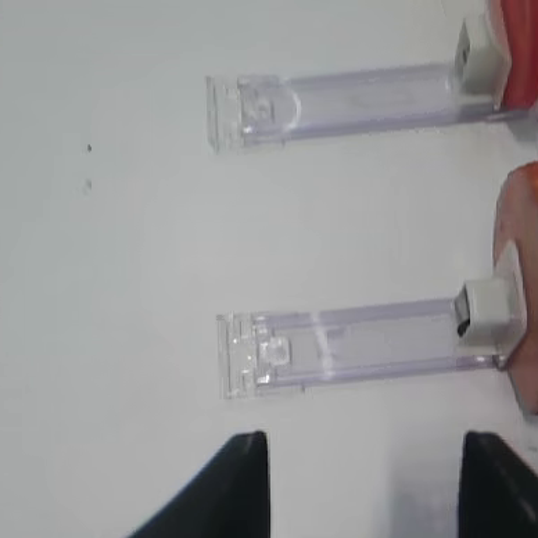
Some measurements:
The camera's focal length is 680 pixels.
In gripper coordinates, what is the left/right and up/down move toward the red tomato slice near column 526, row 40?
right by 2.8 inches, then up by 2.7 inches
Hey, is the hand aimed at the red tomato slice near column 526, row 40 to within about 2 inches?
no
